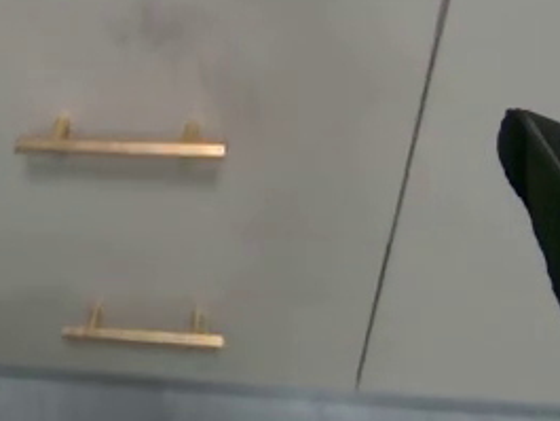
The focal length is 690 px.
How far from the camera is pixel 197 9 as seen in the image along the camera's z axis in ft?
1.32

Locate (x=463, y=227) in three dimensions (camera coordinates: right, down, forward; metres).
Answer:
(0.137, 0.012, 0.547)

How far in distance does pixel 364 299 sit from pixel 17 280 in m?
0.30

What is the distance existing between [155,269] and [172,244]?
0.04 metres

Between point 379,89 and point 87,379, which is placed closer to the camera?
point 379,89

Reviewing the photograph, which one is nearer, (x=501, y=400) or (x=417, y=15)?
(x=417, y=15)

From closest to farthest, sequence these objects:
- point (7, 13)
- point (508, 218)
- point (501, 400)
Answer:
1. point (7, 13)
2. point (508, 218)
3. point (501, 400)

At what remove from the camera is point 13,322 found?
62.9 centimetres

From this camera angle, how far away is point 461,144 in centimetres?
48.8

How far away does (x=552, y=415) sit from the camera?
819 millimetres

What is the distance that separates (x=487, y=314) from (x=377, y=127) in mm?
236

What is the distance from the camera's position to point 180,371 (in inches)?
27.04

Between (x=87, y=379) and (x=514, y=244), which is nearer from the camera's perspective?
(x=514, y=244)

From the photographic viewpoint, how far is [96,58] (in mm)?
425

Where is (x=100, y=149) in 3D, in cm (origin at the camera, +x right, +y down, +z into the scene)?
(-12.1, -4.1, 45.4)

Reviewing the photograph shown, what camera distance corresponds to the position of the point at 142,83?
44.0 centimetres

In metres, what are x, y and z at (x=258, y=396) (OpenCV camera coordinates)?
(-0.026, 0.208, 0.798)

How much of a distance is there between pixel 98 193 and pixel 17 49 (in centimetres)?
13.3

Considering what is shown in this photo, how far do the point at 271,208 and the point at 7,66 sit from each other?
21.8 centimetres

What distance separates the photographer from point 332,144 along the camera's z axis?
484mm

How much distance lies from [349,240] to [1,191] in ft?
0.89

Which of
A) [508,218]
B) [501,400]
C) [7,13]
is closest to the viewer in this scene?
[7,13]

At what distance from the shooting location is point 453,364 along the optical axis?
0.68 m
